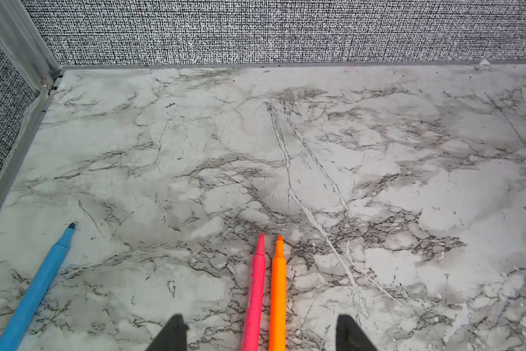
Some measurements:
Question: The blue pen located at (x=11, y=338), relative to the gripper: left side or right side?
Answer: Left

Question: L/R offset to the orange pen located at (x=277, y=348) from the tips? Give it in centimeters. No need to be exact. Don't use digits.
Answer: Two centimetres to the right

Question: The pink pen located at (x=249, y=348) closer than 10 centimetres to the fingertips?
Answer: Nope

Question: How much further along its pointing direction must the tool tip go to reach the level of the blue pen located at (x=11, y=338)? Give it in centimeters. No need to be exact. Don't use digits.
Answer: Nine centimetres

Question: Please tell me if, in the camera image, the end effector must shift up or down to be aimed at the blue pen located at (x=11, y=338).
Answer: Down

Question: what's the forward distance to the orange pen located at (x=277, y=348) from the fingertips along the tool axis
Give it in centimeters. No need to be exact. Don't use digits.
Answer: Nine centimetres

